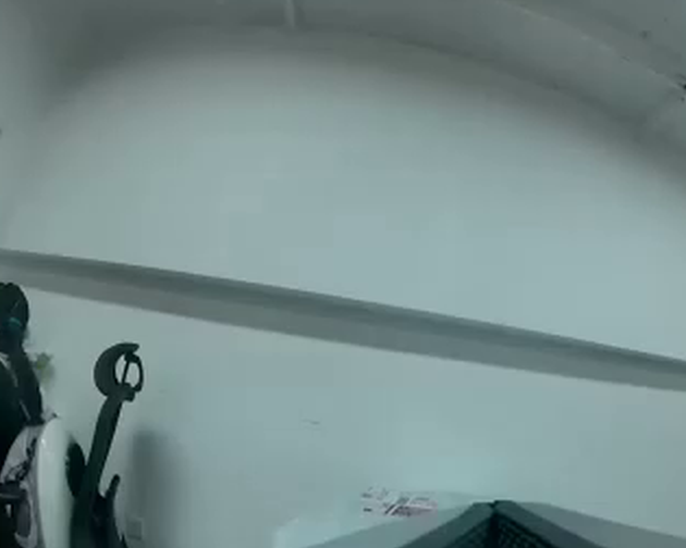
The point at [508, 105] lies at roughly 1.68 metres from the camera.
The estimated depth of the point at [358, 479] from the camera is 1.21 metres.
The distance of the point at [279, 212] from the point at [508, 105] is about 1.36 metres.
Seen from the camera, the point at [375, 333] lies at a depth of 1.45 metres.
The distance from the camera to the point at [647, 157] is 1.51 metres.
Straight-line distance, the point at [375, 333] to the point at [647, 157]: 2.05 metres.
